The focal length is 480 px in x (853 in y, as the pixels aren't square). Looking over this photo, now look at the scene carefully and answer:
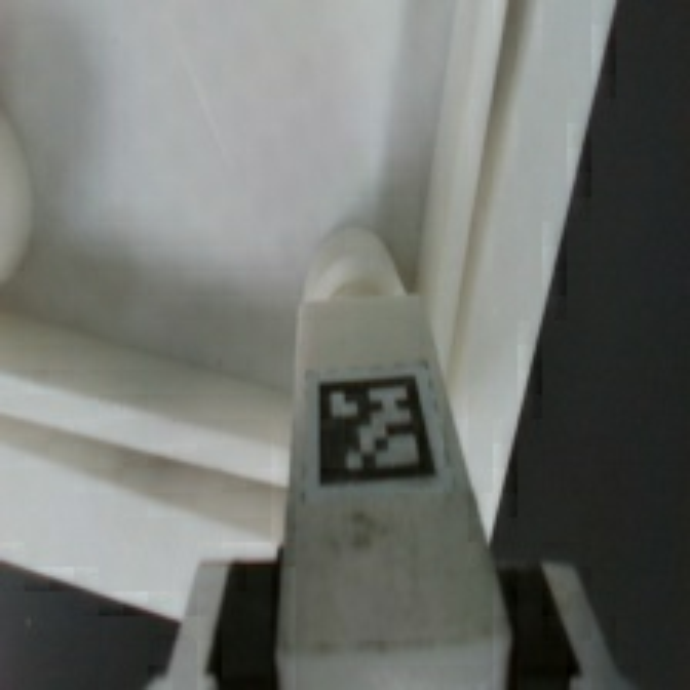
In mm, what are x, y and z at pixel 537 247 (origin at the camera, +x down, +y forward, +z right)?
(-14, 133, 51)

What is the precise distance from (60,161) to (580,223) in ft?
0.535

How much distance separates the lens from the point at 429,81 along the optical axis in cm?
14.9

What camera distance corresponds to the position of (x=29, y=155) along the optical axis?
0.142 metres

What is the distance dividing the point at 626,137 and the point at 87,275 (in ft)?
0.566

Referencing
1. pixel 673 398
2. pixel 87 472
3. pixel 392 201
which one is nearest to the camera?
pixel 87 472

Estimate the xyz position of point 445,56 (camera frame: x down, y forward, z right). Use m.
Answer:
(-0.048, 0.148, 0.029)

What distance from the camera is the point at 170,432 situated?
0.133 m

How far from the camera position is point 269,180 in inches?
5.89

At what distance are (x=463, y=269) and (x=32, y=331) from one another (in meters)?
0.127

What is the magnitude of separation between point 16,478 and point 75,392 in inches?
0.82

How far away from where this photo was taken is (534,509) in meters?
0.179

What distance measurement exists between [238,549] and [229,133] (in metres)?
0.069

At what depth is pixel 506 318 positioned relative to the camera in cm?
13.6

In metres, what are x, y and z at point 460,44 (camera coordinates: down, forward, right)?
(-0.048, 0.142, 0.032)

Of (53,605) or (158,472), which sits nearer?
(158,472)

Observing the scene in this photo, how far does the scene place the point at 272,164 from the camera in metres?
0.149

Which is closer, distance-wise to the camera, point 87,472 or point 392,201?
point 87,472

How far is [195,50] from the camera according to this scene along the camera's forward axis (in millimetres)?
142

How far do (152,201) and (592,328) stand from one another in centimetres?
14.7

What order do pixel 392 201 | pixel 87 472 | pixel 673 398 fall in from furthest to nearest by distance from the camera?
pixel 673 398
pixel 392 201
pixel 87 472

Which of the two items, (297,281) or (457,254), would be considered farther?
(297,281)

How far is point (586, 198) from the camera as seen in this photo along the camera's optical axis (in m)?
0.161
